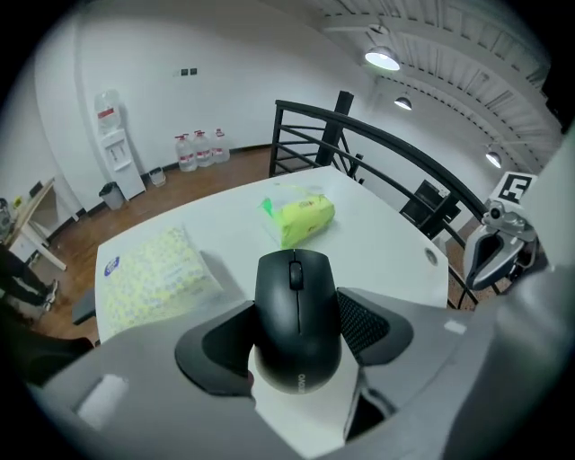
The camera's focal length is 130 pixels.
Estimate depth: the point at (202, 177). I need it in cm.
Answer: Depth: 163.3 cm.
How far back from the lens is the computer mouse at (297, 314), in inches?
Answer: 3.5 in or so.
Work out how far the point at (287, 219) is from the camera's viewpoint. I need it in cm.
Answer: About 21.8 cm.
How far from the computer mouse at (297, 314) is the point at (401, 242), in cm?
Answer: Around 39.4 cm, point to point.
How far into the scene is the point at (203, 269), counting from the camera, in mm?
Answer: Maybe 123 mm.
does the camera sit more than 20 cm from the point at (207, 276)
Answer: no
